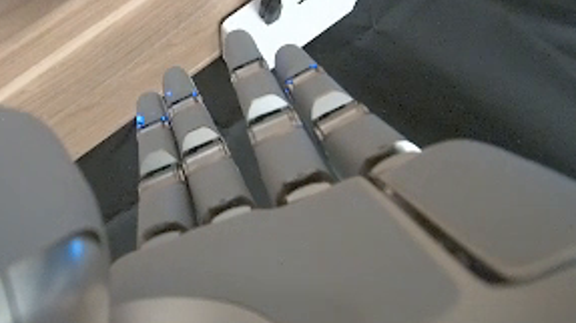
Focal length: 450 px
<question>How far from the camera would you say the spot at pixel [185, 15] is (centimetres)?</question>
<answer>35 centimetres</answer>
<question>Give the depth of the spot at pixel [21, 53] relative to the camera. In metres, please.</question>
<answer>0.25 metres</answer>
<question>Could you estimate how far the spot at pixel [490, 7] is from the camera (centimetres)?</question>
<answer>48 centimetres</answer>
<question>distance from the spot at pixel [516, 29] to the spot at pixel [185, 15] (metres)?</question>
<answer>0.31 metres</answer>
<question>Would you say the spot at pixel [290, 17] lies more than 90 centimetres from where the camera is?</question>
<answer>nope</answer>
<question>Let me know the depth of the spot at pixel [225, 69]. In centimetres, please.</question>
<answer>46 centimetres</answer>
